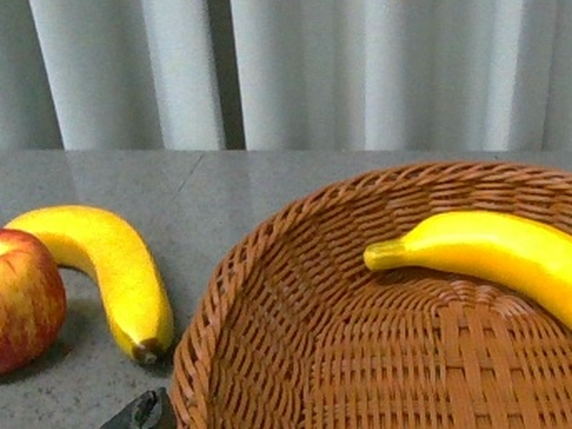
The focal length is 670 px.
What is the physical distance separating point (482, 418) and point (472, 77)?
408 mm

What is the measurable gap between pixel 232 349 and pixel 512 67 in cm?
42.0

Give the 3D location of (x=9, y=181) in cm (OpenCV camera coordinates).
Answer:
(-23.1, -2.7, 59.2)

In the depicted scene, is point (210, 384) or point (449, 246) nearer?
point (210, 384)

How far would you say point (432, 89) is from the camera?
2.060ft

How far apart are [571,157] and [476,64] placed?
0.12m

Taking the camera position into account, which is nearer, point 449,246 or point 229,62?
point 449,246

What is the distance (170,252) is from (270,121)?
215 millimetres

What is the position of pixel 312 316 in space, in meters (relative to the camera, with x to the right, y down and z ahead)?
(0.015, 0.054, 0.350)

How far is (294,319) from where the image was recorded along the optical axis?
336 mm

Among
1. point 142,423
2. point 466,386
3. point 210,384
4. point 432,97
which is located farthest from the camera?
point 432,97

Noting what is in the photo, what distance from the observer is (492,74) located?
1.958 ft

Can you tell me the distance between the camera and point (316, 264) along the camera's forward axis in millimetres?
366

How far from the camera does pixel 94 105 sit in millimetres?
653

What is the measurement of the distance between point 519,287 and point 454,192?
0.242 feet

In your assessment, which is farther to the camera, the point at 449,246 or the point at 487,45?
the point at 487,45

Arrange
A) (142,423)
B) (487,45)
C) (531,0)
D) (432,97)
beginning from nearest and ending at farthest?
(142,423), (531,0), (487,45), (432,97)

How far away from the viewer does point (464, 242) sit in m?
0.37

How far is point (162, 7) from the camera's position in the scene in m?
0.60

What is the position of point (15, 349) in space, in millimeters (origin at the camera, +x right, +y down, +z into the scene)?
(-132, 67, 342)

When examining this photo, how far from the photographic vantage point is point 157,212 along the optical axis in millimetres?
524

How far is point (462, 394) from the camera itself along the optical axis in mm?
298

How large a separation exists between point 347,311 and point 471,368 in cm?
7.7
